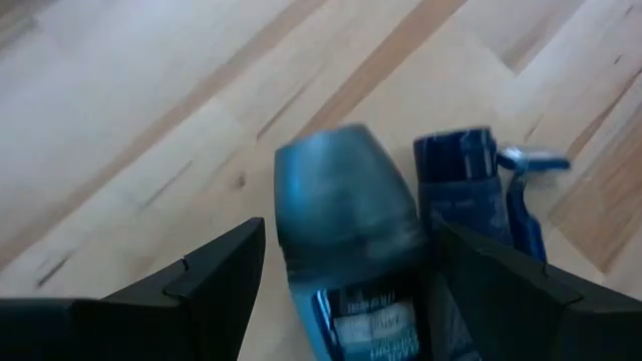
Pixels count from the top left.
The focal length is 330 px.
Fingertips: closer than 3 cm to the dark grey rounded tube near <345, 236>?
Yes

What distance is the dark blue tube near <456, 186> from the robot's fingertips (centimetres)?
It's 4.1 cm.

